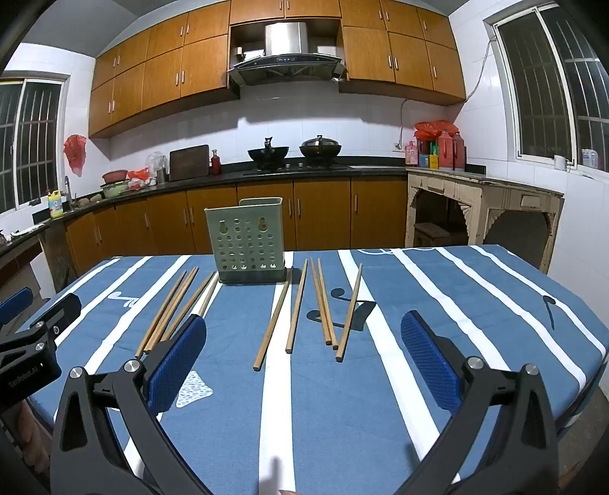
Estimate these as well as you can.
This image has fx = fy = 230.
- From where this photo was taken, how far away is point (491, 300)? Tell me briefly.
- 0.31 m or so.
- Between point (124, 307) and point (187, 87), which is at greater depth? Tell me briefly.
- Point (187, 87).
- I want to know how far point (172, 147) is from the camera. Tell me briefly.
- Somewhere near 1.89 m.
